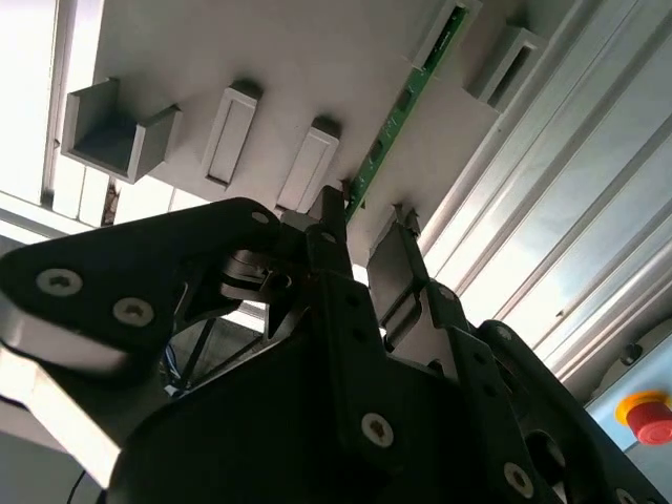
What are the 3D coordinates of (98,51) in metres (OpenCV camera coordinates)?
(-0.125, -0.104, 0.217)

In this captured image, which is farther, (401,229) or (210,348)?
(210,348)

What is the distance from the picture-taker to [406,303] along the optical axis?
0.419 ft

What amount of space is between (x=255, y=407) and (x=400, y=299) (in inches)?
2.82

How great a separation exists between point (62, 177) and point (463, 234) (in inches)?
10.27

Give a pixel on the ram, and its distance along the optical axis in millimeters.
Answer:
(396, 109), 220 millimeters

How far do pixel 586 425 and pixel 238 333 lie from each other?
1.412 m

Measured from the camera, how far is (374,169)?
22.4 cm

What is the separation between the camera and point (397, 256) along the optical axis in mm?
145

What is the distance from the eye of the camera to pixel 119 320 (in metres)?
0.067

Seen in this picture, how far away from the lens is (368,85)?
0.715 feet

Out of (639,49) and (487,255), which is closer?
(639,49)

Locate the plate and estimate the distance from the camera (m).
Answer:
(261,53), 0.212 m

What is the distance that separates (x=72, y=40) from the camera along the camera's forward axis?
22.0 cm

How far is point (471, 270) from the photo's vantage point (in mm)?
285

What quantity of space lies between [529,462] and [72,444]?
0.254ft

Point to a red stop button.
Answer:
[649,416]

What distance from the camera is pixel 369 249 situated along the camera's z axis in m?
0.269

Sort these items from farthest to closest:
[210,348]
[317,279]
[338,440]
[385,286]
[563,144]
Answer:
1. [210,348]
2. [563,144]
3. [385,286]
4. [317,279]
5. [338,440]

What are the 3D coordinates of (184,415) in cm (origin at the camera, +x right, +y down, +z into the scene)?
(-2.2, 2.5, 6.1)
